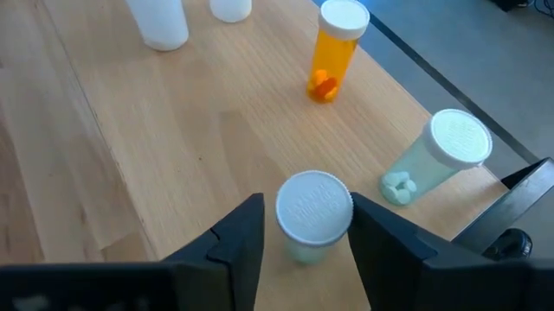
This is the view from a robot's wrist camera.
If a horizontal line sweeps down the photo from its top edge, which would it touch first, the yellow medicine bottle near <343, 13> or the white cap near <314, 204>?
the yellow medicine bottle
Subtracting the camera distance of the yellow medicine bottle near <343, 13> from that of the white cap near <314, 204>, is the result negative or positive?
negative
